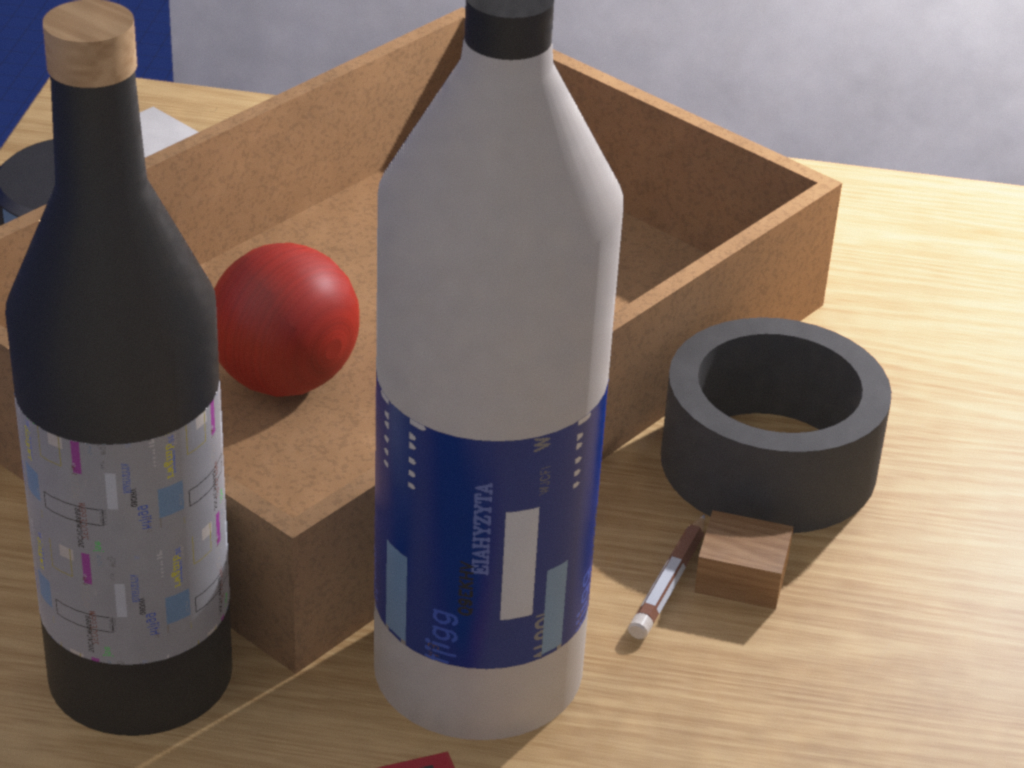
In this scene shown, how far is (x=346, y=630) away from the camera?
935 mm

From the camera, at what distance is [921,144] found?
1545mm

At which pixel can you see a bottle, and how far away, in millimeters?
(118, 410), 789 millimeters

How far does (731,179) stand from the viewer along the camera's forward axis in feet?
3.760

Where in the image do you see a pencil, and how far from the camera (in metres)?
(667,580), 0.964 metres

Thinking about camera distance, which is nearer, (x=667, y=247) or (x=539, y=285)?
(x=539, y=285)

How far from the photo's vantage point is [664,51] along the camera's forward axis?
1535 millimetres

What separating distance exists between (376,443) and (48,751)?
0.603 ft

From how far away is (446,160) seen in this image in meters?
0.755

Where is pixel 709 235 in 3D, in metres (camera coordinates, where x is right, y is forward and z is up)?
(0.105, 1.175, 0.079)

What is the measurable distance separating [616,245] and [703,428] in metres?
0.220

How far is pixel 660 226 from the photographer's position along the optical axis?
1.197 m

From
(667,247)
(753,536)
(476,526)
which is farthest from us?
(667,247)

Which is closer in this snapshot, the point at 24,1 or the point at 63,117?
the point at 63,117

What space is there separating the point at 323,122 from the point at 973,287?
0.357 metres

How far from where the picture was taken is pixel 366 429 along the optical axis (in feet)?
3.438

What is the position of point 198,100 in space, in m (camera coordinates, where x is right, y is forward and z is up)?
(-0.184, 1.294, 0.166)

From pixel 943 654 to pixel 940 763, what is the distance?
2.54 inches

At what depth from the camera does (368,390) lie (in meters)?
1.072
